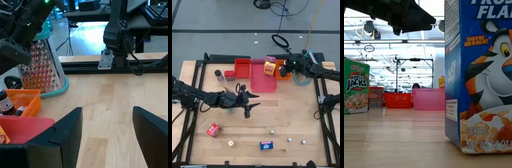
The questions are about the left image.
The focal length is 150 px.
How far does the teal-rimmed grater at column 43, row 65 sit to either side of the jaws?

162 mm left.

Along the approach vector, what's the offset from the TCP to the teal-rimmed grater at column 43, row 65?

353 mm.

